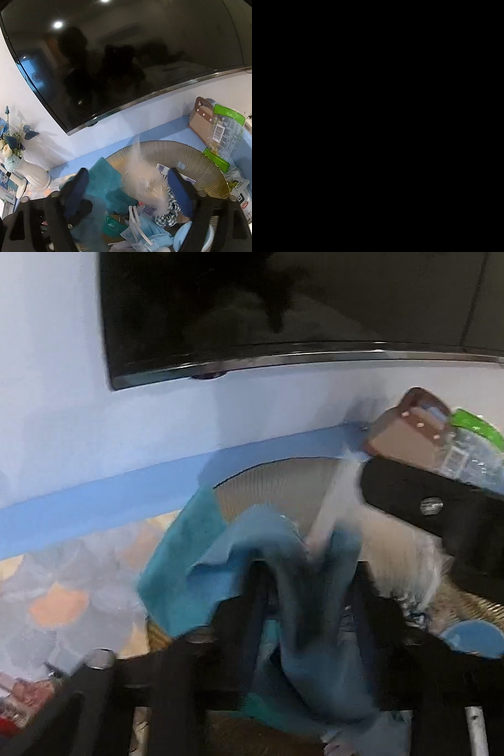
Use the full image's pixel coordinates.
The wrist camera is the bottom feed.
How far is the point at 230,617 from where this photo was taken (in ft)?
0.306

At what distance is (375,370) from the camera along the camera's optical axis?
38.2cm

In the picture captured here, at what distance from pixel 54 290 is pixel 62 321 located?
2.8cm

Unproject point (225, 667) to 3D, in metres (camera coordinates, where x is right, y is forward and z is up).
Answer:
(-0.007, 0.076, -0.039)

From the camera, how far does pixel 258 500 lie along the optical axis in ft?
0.847

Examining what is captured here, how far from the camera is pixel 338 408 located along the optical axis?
413 millimetres

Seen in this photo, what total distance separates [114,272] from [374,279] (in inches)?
6.36

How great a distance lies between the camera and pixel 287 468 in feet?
0.877

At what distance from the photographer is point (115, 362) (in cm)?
17.1

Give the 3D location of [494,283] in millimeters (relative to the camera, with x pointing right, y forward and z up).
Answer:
(211, 202, 200)

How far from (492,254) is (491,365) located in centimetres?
35.1

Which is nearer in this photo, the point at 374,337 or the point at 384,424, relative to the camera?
the point at 374,337

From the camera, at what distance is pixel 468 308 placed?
0.216 meters

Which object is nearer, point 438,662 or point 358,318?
point 438,662

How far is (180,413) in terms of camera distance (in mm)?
337

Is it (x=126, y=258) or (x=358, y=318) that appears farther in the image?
(x=358, y=318)

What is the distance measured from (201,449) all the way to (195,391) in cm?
7.5
